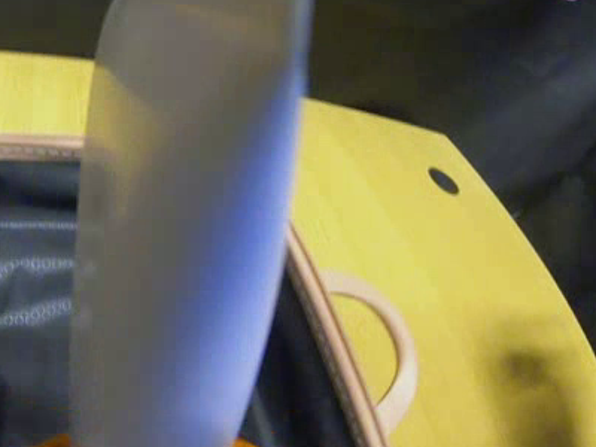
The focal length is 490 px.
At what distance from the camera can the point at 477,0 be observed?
0.539 metres

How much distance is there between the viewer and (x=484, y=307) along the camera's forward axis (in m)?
0.466

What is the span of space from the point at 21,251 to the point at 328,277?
0.235 m

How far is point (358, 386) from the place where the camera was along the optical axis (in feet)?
0.701

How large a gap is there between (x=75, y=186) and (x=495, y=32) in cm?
61.9

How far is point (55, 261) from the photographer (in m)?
0.232

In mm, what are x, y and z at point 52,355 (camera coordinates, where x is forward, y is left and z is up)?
(199, 116, -75)

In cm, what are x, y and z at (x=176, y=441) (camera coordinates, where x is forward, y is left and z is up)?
(8.2, 2.1, -4.9)

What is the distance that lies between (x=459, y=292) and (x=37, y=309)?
1.281ft

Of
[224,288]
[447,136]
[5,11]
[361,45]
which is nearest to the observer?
[224,288]

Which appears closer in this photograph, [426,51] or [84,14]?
[84,14]

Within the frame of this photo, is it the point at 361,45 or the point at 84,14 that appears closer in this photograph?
the point at 84,14

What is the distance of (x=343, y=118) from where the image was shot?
0.608 metres

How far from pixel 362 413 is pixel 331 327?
53 millimetres

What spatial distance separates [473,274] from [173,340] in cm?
47.8

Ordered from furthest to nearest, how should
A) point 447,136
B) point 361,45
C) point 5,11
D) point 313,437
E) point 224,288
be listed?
point 447,136, point 361,45, point 5,11, point 313,437, point 224,288

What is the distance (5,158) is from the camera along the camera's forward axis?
21.3 cm

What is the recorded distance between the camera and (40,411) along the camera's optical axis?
0.176 meters

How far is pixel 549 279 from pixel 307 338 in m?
0.533

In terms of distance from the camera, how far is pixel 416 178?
0.589 m

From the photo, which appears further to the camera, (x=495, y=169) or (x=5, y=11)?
(x=495, y=169)

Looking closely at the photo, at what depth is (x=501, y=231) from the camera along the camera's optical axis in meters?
0.622

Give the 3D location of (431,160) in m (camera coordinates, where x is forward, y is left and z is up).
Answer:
(0.655, -0.195, 0.100)
